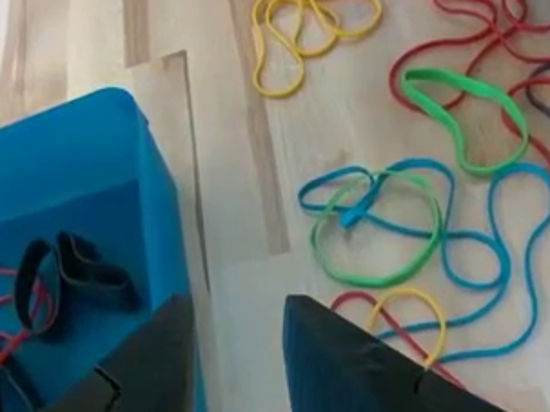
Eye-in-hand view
- Compute the depth of pixel (28, 347) in camera coordinates.
- about 11.8 inches
- Need depth of pixel (195, 40) from the camera.
- about 14.8 inches
- Distance of pixel (471, 55) relative to pixel (244, 362)?
- about 7.7 inches
- What's the z-distance of pixel (471, 55) from the camera?
- about 12.6 inches
- Tell me the distance between pixel (0, 26) and pixel (195, 40).
- about 7.0 inches
- Camera distance of pixel (441, 318)?
- about 10.3 inches
